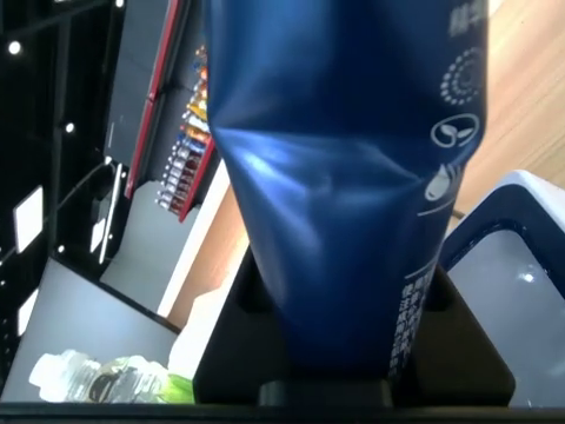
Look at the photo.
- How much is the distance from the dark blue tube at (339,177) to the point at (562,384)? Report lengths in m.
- 0.093 m
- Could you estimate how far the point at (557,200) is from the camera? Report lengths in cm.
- 11.8 cm
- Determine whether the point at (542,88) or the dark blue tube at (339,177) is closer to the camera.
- the dark blue tube at (339,177)
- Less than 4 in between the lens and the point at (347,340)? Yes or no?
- yes
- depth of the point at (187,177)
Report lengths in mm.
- 2286 mm
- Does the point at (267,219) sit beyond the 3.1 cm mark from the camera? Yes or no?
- yes
